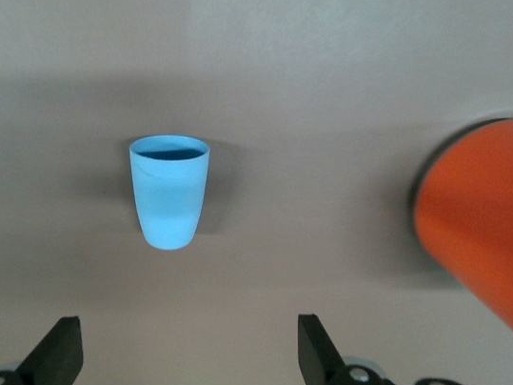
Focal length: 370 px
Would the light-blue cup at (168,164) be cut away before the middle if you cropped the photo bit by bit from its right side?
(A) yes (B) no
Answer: B
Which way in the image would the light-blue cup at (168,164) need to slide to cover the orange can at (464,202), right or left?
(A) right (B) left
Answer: A
